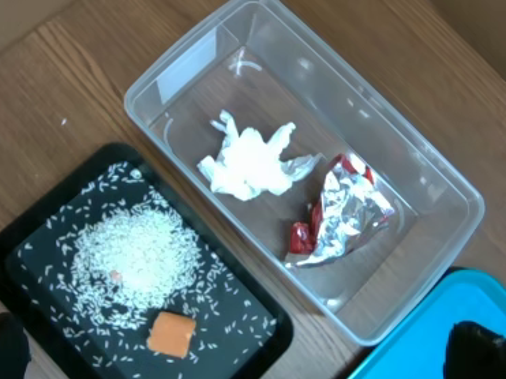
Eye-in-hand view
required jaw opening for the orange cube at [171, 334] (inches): 1.5
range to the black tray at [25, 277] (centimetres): 44.8
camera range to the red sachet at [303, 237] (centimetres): 44.4
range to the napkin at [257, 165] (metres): 0.458
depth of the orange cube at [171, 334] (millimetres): 432
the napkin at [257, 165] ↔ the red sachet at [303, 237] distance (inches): 3.4
